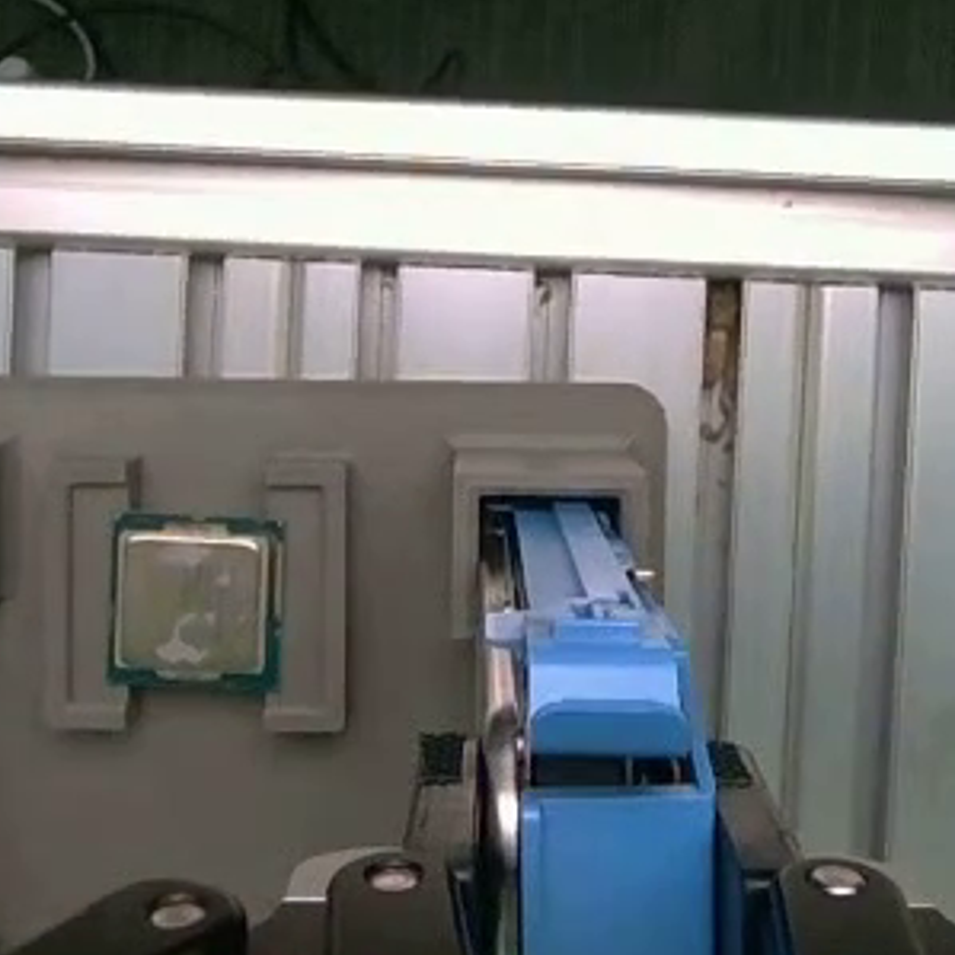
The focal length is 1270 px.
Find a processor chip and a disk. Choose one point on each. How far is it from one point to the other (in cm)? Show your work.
Processor chip: pixel (190, 602), depth ≈ 27.0 cm
Disk: pixel (595, 774), depth ≈ 13.9 cm
Difference across the image ≈ 7.9 cm
Depth difference = 27.0 − 13.9 = 13.1 cm
Total distance = √(difference across the image² + depth difference²) = √(7.9² + 13.1²) = 15.3 cm
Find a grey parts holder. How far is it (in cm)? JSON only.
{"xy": [349, 423], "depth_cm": 28.1}
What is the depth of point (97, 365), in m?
0.289
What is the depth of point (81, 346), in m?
0.290
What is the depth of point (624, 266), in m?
0.295
